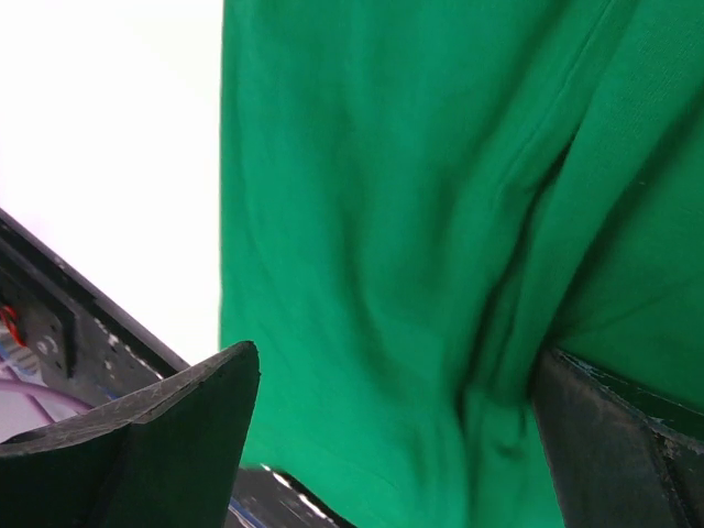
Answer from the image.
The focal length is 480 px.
[request] What distance separates pixel 55,28 from the camera, in inches?
[reply] 8.7 inches or so.
[request] Check which of pixel 25,219 and pixel 378,96 is farther from the camera.
[reply] I'd go with pixel 25,219.
[request] What is the depth value of pixel 520,208, in inches?
[reply] It's about 4.8 inches away.
[request] distance from camera to pixel 342,175, in inches?
[reply] Roughly 6.1 inches from the viewpoint.
[request] What's the camera depth reading for pixel 337,383, in inches?
[reply] Maybe 7.6 inches.
[request] What's the distance from my viewpoint to pixel 206,333, in inches?
[reply] About 9.9 inches.
[request] I'm wondering how far pixel 25,219 is from pixel 206,333. I need it in inches.
[reply] ~6.4 inches
